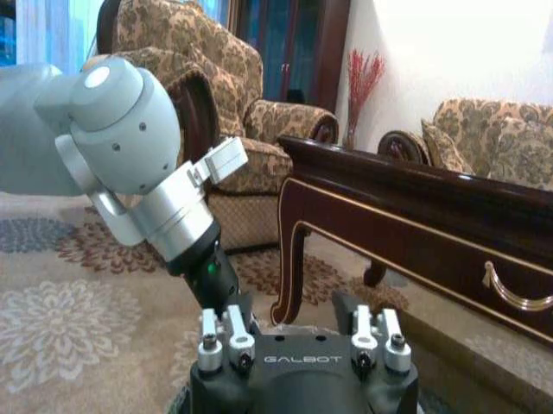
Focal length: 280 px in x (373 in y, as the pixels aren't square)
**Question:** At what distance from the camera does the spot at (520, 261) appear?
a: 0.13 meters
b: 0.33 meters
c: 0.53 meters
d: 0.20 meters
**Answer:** c

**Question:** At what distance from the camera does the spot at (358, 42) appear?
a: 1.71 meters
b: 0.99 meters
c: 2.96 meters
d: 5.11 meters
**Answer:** c

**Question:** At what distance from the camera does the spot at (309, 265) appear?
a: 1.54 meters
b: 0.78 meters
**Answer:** a

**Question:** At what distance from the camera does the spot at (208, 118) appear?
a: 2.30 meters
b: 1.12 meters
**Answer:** b

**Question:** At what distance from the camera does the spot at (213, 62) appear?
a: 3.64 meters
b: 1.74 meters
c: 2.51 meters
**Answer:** b

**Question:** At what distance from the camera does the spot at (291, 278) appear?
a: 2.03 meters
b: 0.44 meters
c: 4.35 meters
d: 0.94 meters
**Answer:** d

